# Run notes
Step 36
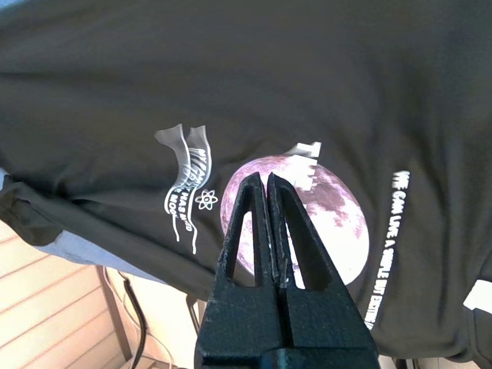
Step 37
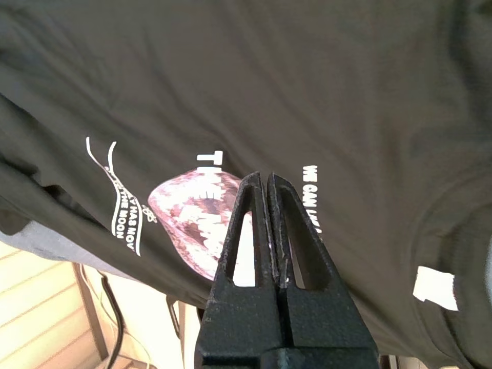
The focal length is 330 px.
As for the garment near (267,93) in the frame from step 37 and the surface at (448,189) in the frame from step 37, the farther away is the garment near (267,93) in the frame from step 37.
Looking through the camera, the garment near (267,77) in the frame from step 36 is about twenty-six centimetres away.
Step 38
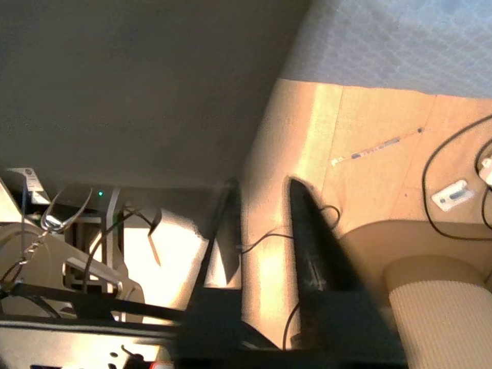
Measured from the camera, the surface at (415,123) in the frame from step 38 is seventy-three centimetres away.
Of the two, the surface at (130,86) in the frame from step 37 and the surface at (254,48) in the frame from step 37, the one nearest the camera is the surface at (254,48) in the frame from step 37.
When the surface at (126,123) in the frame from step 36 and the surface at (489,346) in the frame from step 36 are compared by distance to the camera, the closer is the surface at (489,346) in the frame from step 36.
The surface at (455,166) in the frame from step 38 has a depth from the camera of seventy-nine centimetres.
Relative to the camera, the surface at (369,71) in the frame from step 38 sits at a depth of eighteen centimetres.
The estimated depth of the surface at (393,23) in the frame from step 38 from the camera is fifteen centimetres.
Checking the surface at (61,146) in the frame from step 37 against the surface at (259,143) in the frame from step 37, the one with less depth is the surface at (259,143) in the frame from step 37.
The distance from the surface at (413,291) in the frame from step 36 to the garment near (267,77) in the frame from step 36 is twenty centimetres.
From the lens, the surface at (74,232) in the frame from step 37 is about thirty-eight centimetres away.
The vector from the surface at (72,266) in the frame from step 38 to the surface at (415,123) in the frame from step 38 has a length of seventy-two centimetres.
